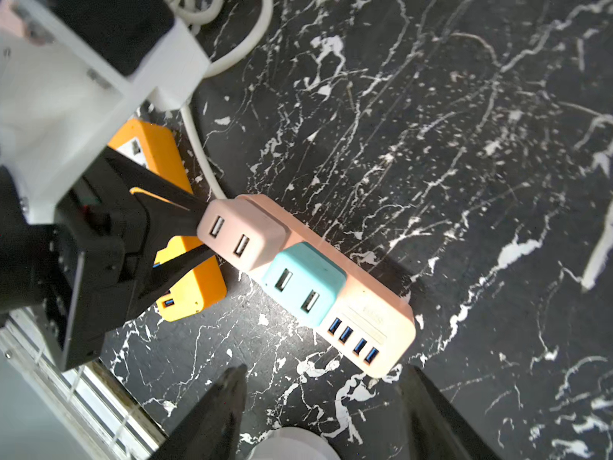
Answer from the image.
The along-axis distance from the fingertips to the teal plug works out to six centimetres.
Horizontally, the teal plug is offset from the gripper to the left.
